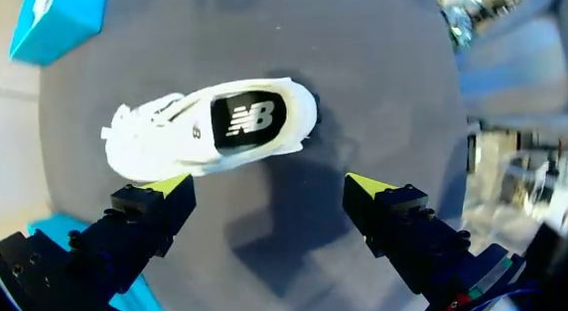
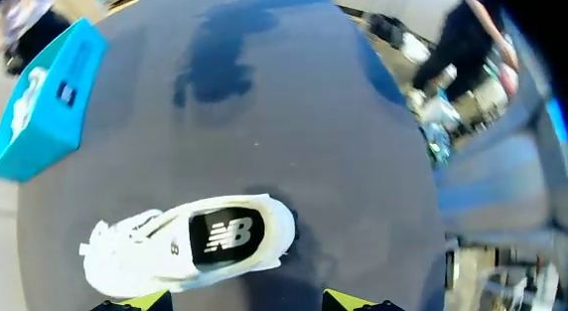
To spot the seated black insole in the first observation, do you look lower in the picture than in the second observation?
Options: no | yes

no

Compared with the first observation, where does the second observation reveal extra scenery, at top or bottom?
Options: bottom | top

top

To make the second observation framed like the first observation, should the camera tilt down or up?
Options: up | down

down

